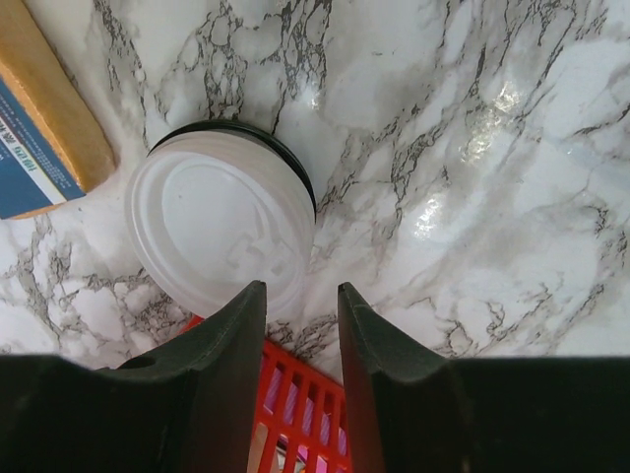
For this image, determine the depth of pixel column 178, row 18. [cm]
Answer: About 17.2 cm from the camera.
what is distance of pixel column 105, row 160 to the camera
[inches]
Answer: About 8.2 in.
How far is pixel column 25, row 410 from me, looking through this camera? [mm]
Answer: Its depth is about 32 mm.
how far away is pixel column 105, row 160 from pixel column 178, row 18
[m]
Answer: 0.084 m
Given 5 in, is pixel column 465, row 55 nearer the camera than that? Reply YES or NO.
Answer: NO
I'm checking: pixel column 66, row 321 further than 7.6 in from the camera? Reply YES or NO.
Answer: YES
